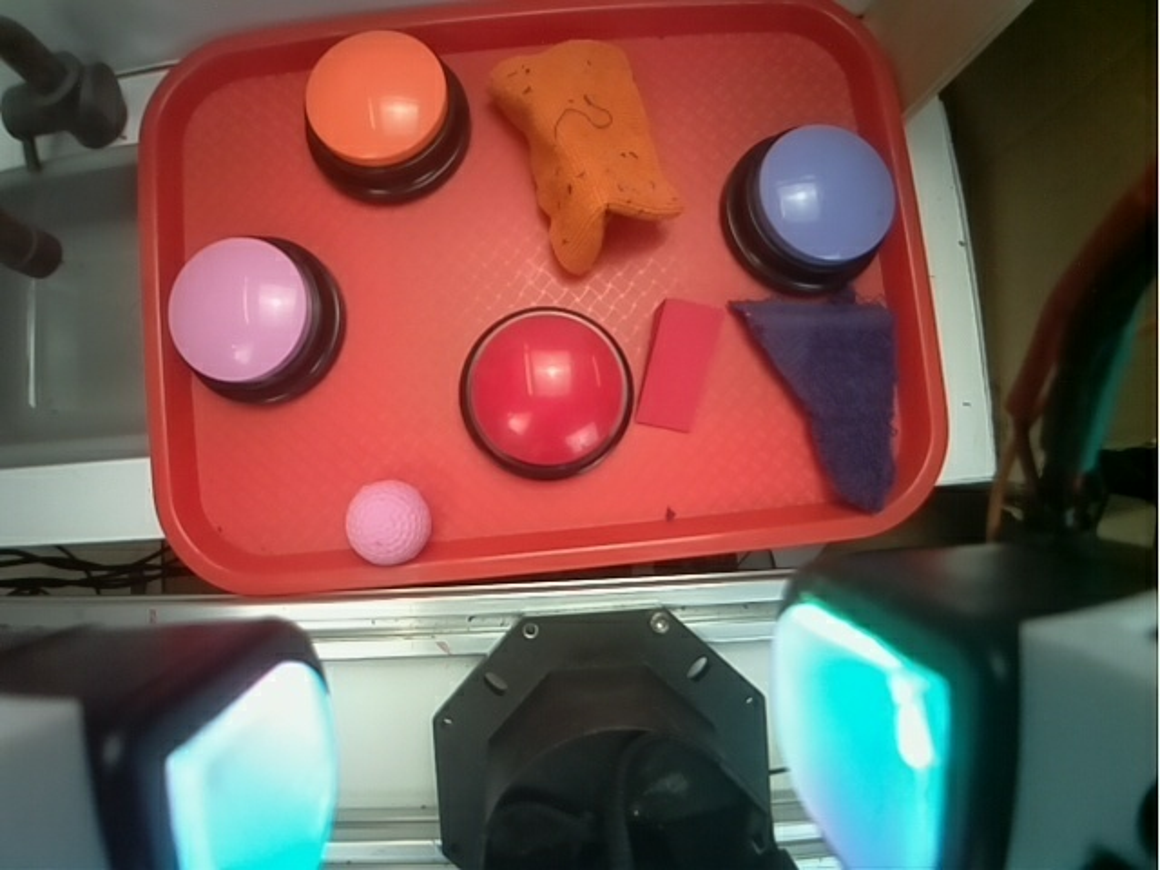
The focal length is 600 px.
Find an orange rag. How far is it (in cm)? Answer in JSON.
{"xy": [582, 147], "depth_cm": 27.1}
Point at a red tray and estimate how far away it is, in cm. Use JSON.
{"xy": [528, 533], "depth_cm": 31.1}
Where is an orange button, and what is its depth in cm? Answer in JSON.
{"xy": [383, 107], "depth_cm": 28.7}
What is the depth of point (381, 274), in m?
0.316
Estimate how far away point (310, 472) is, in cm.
31.1
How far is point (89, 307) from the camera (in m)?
0.330
